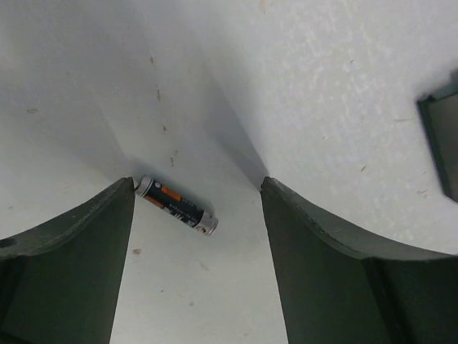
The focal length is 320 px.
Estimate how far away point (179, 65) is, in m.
0.131
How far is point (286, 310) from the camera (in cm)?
11.2
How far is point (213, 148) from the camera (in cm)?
14.5
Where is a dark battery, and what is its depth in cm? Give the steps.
Position in the image: (177, 205)
Opposite edges: (132, 179), (215, 228)
Size in pixels = √((215 − 132)² + (228 − 179)²) = 96 px
True size ≈ 4.7 cm
Distance from the camera = focal length × true size / size in pixels = 320 × 4.7 / 96 = 15.7 cm
